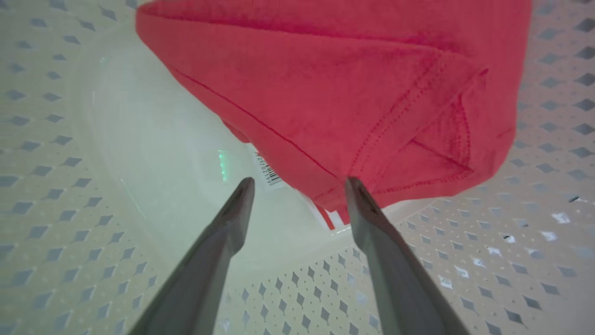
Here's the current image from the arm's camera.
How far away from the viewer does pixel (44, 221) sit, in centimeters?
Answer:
roughly 11.2cm
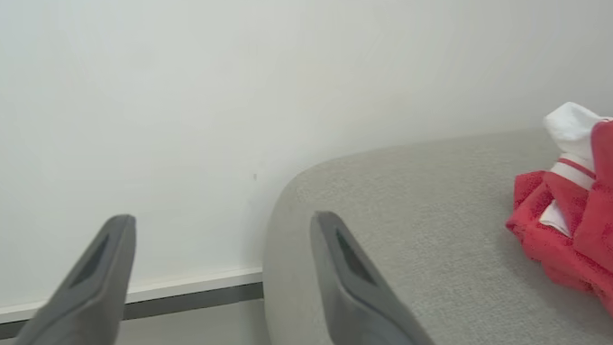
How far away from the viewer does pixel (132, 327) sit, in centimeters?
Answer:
roughly 69.2cm
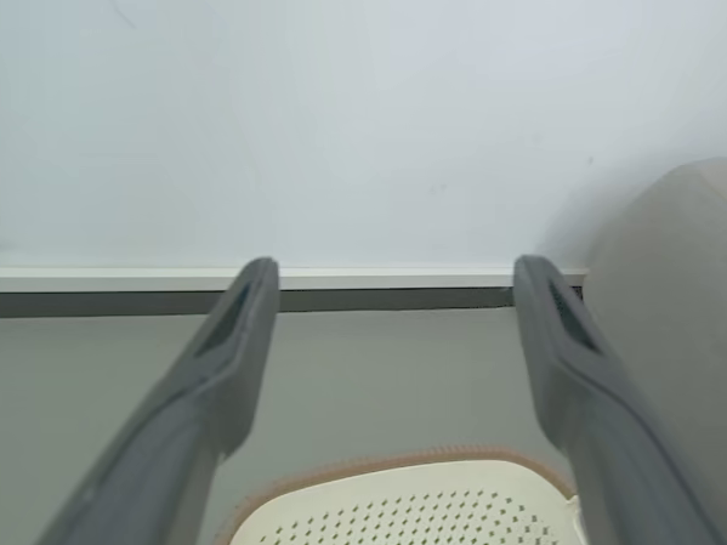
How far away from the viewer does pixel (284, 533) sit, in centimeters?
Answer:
roughly 44.7cm
